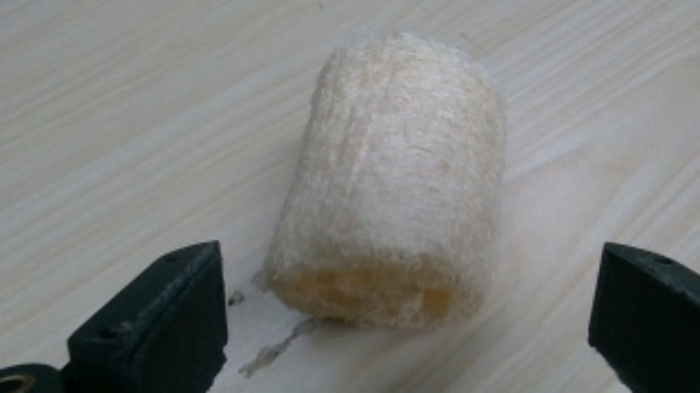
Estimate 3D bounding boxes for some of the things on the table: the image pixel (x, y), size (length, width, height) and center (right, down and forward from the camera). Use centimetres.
beige loofah sponge: [392, 204]; [7.2, 5.6, 6.3]; [1.5, 0.2, 14.6] cm

